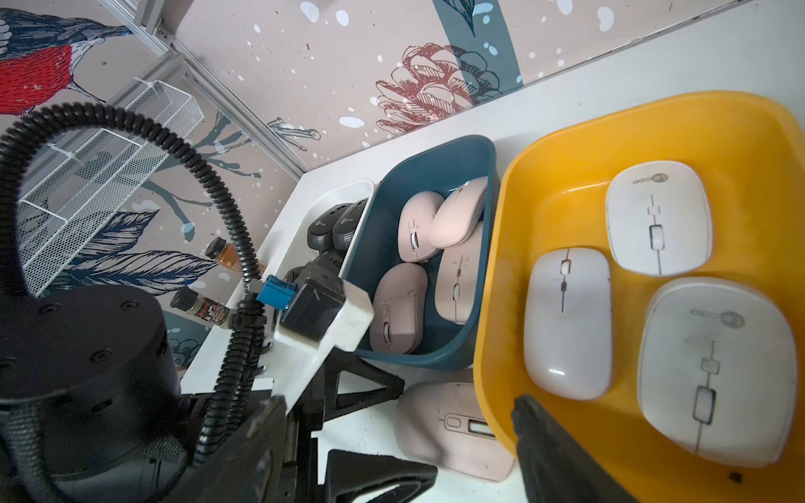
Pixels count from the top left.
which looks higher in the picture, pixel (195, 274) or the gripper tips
Pixel (195, 274).
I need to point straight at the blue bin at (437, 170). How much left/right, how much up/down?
Right: 1.8 inches, up: 0.3 inches.
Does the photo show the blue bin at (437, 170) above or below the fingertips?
Above.
